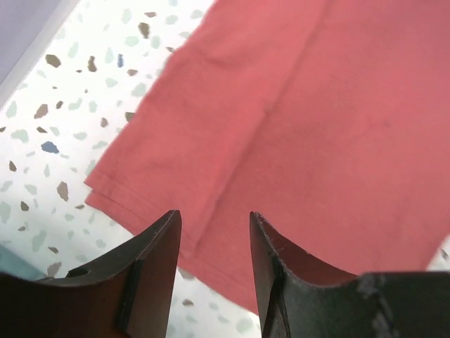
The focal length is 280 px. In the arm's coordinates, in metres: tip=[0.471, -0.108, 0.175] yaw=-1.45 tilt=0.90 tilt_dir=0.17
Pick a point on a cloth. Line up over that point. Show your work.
Cloth: at (299, 113)
Going straight down, the gripper lands at: (229, 200)
Offset right in the picture ≈ 0.079 m
Offset up in the picture ≈ 0.099 m
Picture right, in the arm's axes = (cos(yaw), sin(yaw)) = (cos(-1.45), sin(-1.45)) = (0.121, -0.993)
Picture up, in the arm's axes = (-sin(yaw), cos(yaw)) = (0.993, 0.121)
Move = offset right × picture right + offset up × picture up = 0.079 × (0.121, -0.993) + 0.099 × (0.993, 0.121) = (0.108, -0.066) m
Goal = tip + move = (0.471, -0.108) + (0.108, -0.066) = (0.579, -0.174) m
Length of the move = √(0.108² + (-0.066)²) = 0.127 m
Lined up to begin with (within 0.02 m)? 0.127 ≥ 0.02, so no
